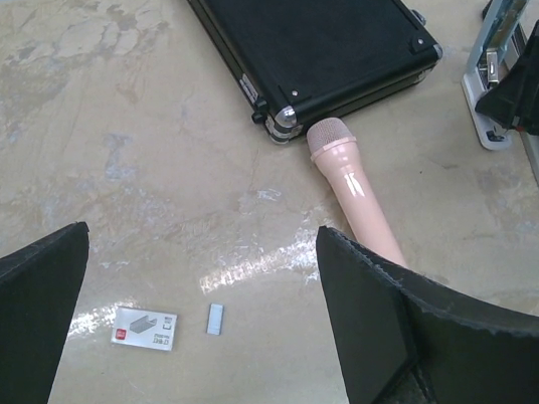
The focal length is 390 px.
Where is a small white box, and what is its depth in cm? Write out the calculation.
Location: (138, 328)
Edge pixels: (115, 324), (173, 333)
Size in pixels = sqrt((173 - 115)^2 + (333 - 324)^2) = 59 px
True size: about 5.1 cm
Depth = focal length * true size / size in pixels = 390 * 5.1 / 59 = 33.7 cm
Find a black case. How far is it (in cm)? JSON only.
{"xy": [314, 36], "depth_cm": 41.5}
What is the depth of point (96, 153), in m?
0.42
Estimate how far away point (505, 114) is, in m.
0.39
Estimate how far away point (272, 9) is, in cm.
42.8
